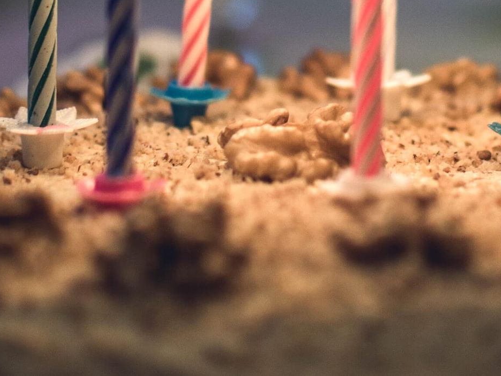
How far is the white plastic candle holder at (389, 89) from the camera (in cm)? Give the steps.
Edge pixels: (328, 84), (430, 74)
Actual size ≈ 2.5 cm
Apparent size = sqrt((430 - 328)^2 + (84 - 74)^2) = 102 px
Focal length ≈ 1770 px
Distance from the camera = focal length * actual size / apparent size = 1770 * 2.5 / 102 = 43.4 cm
